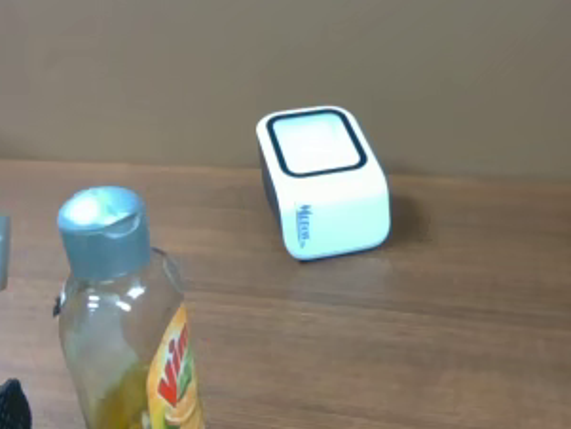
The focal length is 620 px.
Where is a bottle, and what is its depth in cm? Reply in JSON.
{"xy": [124, 317], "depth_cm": 22.7}
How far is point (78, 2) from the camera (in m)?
0.624
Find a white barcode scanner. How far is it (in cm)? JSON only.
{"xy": [325, 181], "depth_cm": 48.3}
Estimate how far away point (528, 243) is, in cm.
50.1
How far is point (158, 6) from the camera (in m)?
0.608
